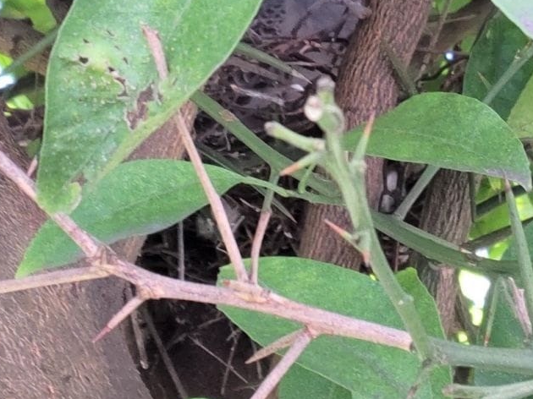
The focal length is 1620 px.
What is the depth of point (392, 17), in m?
0.655
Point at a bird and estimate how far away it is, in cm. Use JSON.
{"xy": [296, 36], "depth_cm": 91.6}
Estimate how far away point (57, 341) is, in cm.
55.9
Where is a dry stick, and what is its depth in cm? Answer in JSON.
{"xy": [199, 165], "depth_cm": 39.7}
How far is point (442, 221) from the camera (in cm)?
66.6
